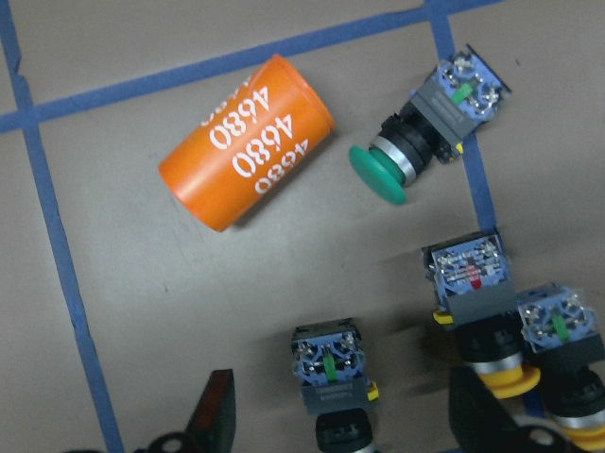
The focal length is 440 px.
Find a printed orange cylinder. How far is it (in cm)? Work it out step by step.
Location: (257, 136)
Opposite edges: (184, 204), (309, 86)
Size in pixels = sqrt((309 - 184)^2 + (204 - 86)^2) = 172 px
Actual size ≈ 7.9 cm
Depth = focal length * actual size / size in pixels = 440 * 7.9 / 172 = 20.2 cm
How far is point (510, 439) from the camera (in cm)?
10.6
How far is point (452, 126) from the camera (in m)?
0.212
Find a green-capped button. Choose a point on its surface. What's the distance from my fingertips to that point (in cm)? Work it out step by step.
Where the fingertips would meet: at (339, 385), depth ≈ 16.0 cm
Green-capped button: at (374, 167), depth ≈ 20.8 cm
Forward = object depth - fingertip depth = 20.8 - 16.0 = 4.8 cm
Right of the fingertips ≈ 2.1 cm
Down from the fingertips ≈ -8.6 cm
Straight-line distance = sqrt(forward^2 + right^2 + down^2) = sqrt(4.8^2 + 2.1^2 + (-8.6)^2) = 10.1 cm
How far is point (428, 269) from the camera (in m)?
0.233
